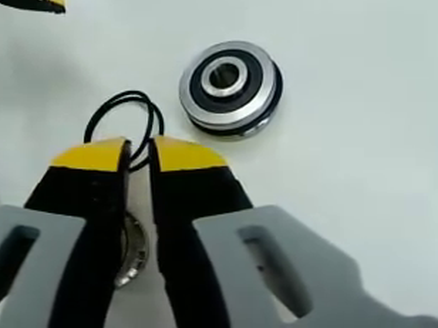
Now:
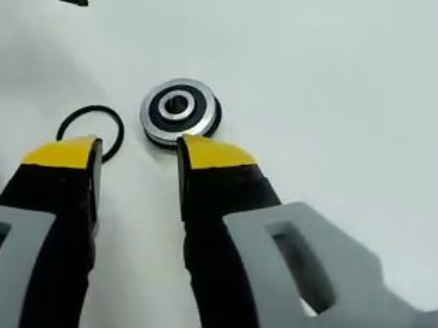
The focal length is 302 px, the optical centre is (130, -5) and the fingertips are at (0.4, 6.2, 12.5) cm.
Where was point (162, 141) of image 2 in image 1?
[209, 125]
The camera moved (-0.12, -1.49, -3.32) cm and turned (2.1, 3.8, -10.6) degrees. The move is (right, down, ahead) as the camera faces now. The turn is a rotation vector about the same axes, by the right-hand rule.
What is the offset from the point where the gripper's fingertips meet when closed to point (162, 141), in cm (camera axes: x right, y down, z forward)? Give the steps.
Same point in image 1: (209, 125)
Lens distortion: too large to triangulate
Estimated depth ≈ 14.0 cm
Right of the camera ≈ 1.6 cm
Down from the camera ≈ 7.4 cm
From the fingertips = (right, down, depth) - fingertips = (1.6, 7.4, 14.0) - (0.4, 6.2, 12.5) = (1.2, 1.2, 1.5) cm
Between the fingers? maybe
